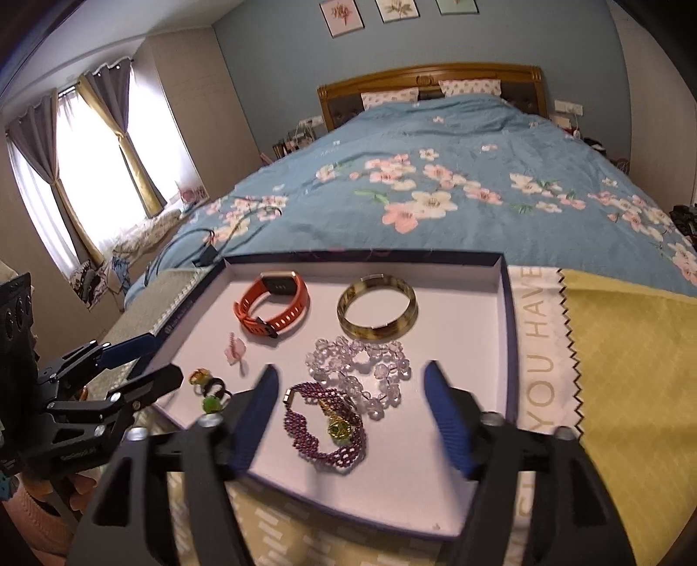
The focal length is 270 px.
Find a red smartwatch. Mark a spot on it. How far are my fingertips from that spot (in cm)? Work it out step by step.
Where the fingertips would meet: pixel (352, 375), depth ≈ 12.9 cm
Red smartwatch: pixel (289, 284), depth ≈ 23.8 cm
Ahead = object depth - fingertip depth = 23.8 - 12.9 = 10.9 cm
Right of the fingertips ≈ -5.6 cm
Down from the fingertips ≈ -5.2 cm
Straight-line distance = √(ahead² + right² + down²) = √(10.9² + (-5.6)² + (-5.2)²) = 13.3 cm
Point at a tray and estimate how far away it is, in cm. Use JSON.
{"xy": [405, 486], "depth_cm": 11.3}
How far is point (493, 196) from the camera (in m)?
0.47
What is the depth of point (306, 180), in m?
0.85
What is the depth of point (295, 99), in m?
1.93
